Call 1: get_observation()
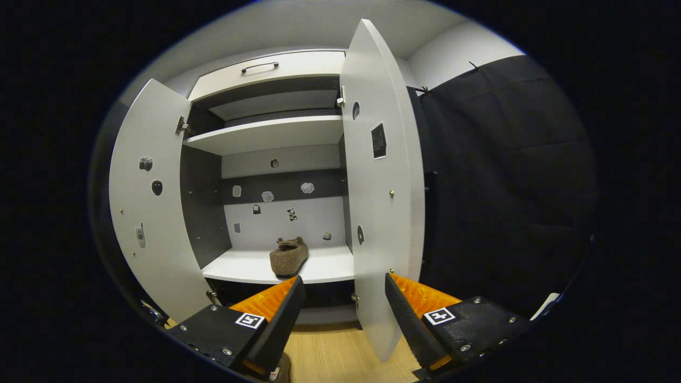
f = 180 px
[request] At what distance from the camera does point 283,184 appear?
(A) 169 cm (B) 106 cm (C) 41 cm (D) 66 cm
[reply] D
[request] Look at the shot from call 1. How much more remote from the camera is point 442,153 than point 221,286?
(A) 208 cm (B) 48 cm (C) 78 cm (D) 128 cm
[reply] B
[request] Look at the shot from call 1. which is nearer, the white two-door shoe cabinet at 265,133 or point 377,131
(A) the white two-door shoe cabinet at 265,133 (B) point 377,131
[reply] B
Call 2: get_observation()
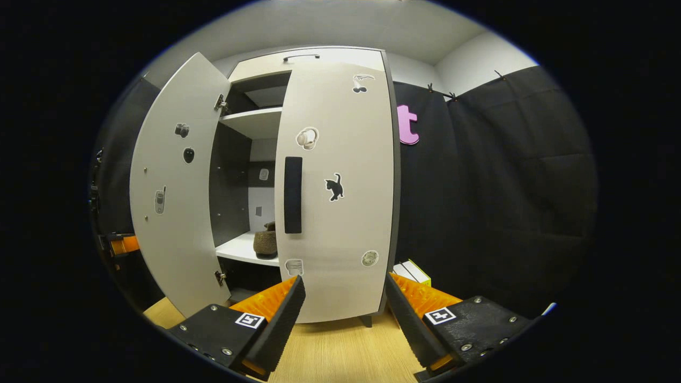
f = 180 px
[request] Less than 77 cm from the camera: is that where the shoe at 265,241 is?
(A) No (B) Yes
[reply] B
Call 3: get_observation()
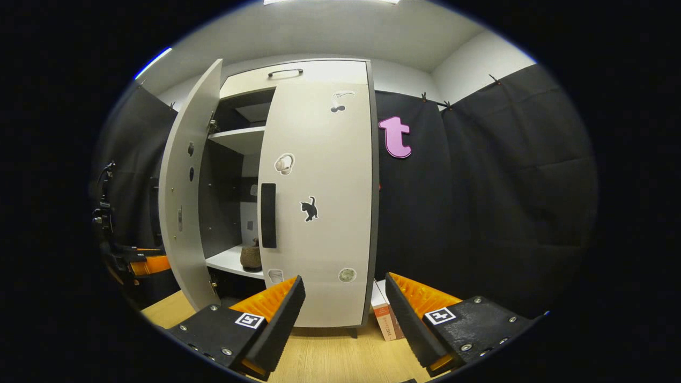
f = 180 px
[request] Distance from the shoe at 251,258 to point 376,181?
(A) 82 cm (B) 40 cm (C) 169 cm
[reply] B
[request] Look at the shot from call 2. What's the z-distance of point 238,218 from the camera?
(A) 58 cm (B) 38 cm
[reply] A
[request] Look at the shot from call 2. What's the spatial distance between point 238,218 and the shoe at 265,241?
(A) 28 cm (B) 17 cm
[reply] A
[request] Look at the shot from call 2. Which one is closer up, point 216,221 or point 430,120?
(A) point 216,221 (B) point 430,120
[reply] A
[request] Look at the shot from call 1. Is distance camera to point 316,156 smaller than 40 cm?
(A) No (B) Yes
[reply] A
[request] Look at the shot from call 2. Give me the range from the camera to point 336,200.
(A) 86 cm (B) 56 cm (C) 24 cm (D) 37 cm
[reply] D
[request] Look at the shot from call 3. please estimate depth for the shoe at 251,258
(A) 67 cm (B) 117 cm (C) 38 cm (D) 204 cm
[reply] C
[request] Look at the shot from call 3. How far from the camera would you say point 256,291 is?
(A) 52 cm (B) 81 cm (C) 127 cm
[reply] A
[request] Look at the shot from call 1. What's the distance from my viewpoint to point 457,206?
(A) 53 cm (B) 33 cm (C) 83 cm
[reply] C
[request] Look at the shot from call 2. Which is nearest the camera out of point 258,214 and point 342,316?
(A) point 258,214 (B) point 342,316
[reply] B
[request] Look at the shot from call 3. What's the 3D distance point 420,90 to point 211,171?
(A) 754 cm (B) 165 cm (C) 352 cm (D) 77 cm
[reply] B
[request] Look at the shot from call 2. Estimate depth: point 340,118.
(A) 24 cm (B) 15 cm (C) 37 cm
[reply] C
